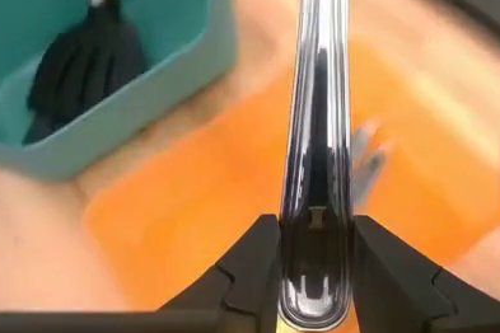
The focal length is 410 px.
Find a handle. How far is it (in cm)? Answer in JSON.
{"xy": [316, 205], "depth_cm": 10.0}
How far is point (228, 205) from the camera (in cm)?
37.0
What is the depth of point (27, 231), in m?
0.383
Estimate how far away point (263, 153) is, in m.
0.389
